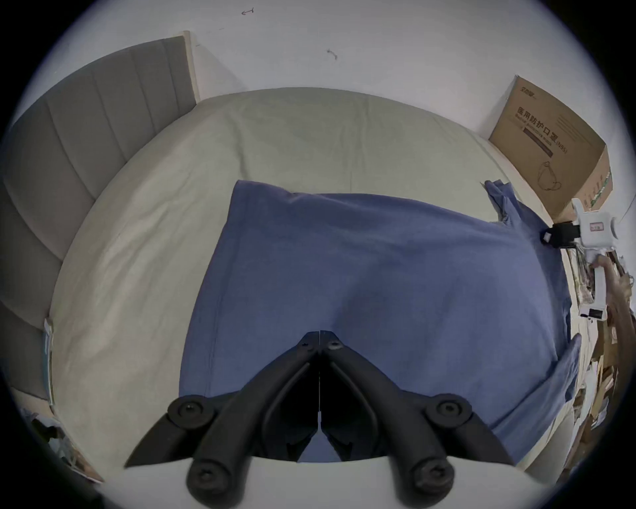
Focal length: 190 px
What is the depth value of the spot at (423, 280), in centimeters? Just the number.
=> 17
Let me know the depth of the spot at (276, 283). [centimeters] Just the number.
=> 16
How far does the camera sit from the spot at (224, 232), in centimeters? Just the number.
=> 18
